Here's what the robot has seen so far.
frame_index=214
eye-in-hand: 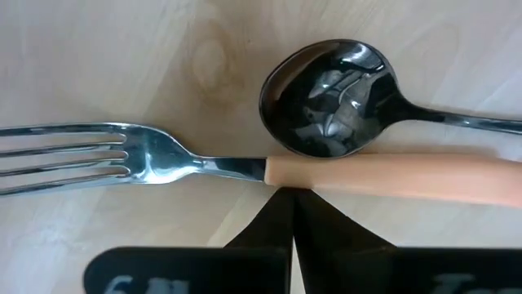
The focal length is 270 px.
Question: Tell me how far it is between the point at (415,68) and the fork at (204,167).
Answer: 0.078 metres

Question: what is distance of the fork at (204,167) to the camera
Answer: 0.096 metres

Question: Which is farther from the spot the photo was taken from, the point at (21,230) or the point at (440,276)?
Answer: the point at (21,230)

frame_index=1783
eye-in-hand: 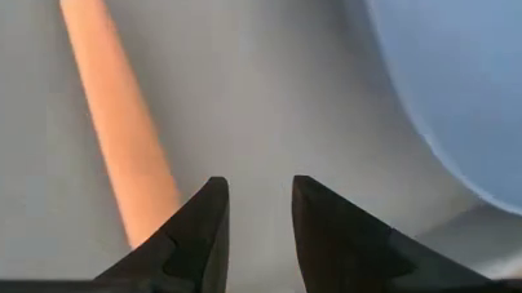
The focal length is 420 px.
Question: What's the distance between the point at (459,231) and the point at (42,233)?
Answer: 0.142 metres

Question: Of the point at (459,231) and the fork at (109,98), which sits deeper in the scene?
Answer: the point at (459,231)

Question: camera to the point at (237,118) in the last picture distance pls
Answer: 0.106 metres

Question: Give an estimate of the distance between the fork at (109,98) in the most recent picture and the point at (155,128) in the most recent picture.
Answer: 0.013 metres

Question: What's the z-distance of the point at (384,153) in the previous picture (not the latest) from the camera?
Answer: 0.100 metres

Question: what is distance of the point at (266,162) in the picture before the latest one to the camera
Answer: 0.098 metres

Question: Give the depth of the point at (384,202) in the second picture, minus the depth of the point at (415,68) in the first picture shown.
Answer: 0.057 metres

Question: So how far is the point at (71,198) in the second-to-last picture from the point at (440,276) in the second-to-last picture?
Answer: 0.110 metres

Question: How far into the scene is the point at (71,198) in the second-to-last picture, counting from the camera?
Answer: 0.094 metres

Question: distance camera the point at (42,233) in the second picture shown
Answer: 0.092 metres

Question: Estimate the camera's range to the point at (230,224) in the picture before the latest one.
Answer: 0.105 metres

